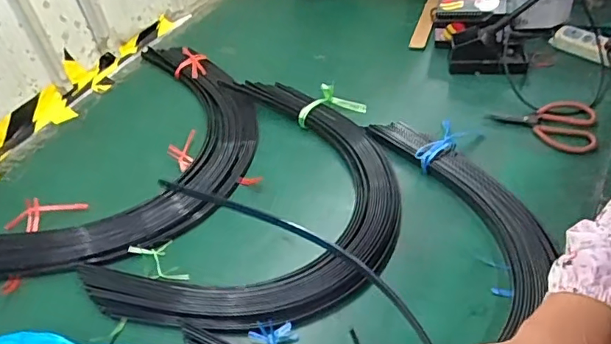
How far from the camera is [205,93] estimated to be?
990 millimetres

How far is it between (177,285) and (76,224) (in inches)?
9.50

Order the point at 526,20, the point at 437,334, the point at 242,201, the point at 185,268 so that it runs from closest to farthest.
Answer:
the point at 437,334
the point at 185,268
the point at 242,201
the point at 526,20

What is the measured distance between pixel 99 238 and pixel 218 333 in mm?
252

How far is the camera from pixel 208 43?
1074 mm

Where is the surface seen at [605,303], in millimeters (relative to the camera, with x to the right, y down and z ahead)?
(204, 89, 350)

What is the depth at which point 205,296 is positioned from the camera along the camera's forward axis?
715 mm

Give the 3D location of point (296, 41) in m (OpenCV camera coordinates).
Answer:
(-0.018, -0.255, 1.006)

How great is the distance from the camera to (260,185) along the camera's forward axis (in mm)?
859

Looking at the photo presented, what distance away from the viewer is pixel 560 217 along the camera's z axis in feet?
2.512

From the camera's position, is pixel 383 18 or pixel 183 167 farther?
pixel 383 18

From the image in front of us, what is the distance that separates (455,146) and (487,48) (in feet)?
0.773

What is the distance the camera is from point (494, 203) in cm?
79.7

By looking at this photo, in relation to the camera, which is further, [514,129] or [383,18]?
[383,18]

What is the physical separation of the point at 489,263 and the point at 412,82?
390mm

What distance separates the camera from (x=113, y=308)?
2.363 ft

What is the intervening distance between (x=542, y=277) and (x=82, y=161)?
30.67 inches

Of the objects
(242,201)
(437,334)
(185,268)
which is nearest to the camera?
(437,334)

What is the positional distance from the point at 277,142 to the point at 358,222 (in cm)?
21.1

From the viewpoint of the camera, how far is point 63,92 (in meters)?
1.022

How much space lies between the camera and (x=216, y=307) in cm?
70.6

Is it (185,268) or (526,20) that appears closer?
(185,268)

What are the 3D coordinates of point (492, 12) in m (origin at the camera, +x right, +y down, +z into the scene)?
(0.350, -0.298, 0.957)
